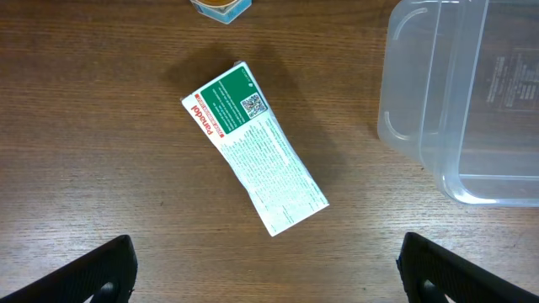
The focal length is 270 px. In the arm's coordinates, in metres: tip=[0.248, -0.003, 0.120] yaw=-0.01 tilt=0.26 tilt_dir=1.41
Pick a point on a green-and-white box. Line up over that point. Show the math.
Green-and-white box: at (253, 146)
Going straight down, the gripper lands at: (263, 171)
Offset right in the image ≈ -0.006 m
Offset up in the image ≈ 0.018 m
Image right, in the arm's axes = (cos(yaw), sin(yaw)) = (cos(-0.01), sin(-0.01)) = (1.000, -0.010)
Image up, in the arm's axes = (-sin(yaw), cos(yaw)) = (0.010, 1.000)
Move = offset right × image right + offset up × image up = -0.006 × (1.000, -0.010) + 0.018 × (0.010, 1.000) = (-0.006, 0.018) m
Target = tip + move = (0.248, -0.003) + (-0.006, 0.018) = (0.242, 0.015) m
Length of the move = √((-0.006)² + 0.018²) = 0.019 m
Lined up already (within 0.02 m)? 0.019 < 0.02, so yes
